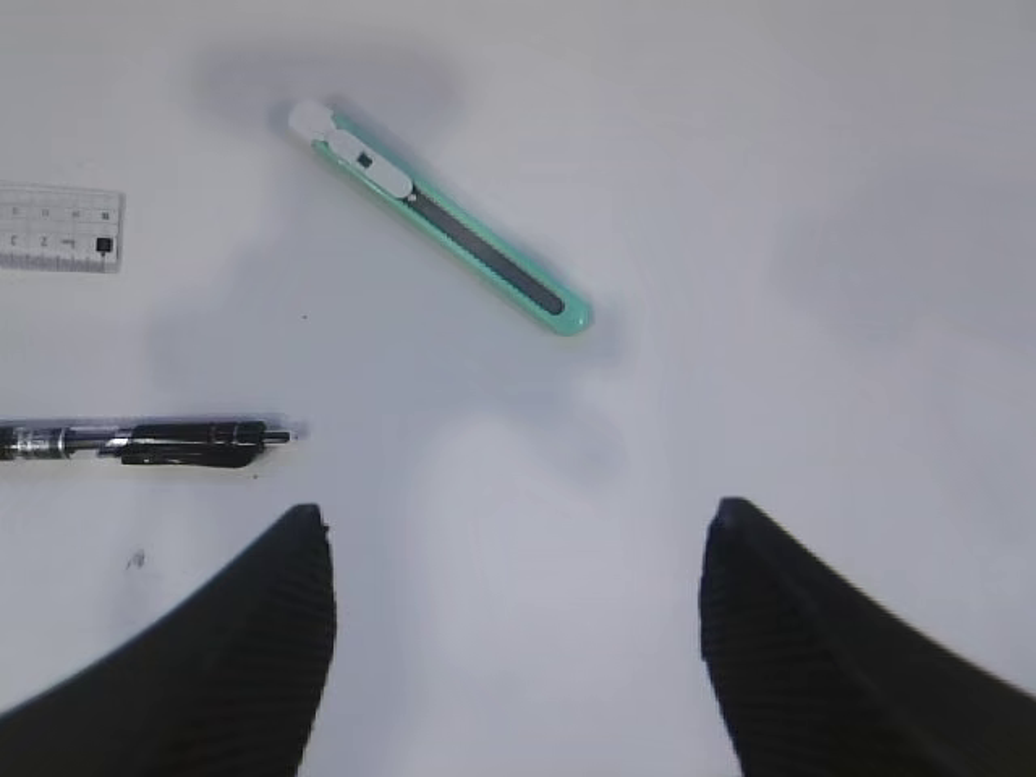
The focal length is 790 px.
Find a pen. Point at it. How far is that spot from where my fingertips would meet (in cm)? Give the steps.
Where the fingertips would meet: at (513, 524), depth ≈ 12.1 cm
Pen: at (199, 444), depth ≈ 27.4 cm
Ahead = object depth − fingertip depth = 27.4 − 12.1 = 15.3 cm
Right of the fingertips ≈ -10.9 cm
Down from the fingertips ≈ 0.4 cm
Distance = √(ahead² + right² + down²) = √(15.3² + (-10.9)² + 0.4²) = 18.8 cm
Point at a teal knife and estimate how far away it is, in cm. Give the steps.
Position in the image: (332, 136)
Opposite edges: (294, 107), (585, 328)
Apparent span = √((585 − 294)² + (328 − 107)²) = 365 px
True span ≈ 12.9 cm
Depth = focal length × true span ÷ apparent span = 790 × 12.9 ÷ 365 = 27.9 cm
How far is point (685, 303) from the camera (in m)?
0.293
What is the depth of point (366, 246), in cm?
29.1
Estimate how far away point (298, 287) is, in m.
0.289
